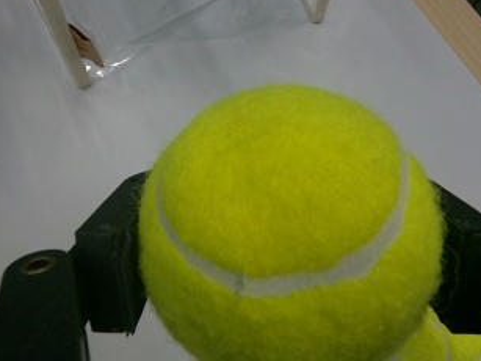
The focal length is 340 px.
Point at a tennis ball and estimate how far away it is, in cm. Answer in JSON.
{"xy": [290, 214], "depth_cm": 6.1}
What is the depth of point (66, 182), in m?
0.232
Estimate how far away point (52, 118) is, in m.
0.248
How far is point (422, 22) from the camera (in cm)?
34.7
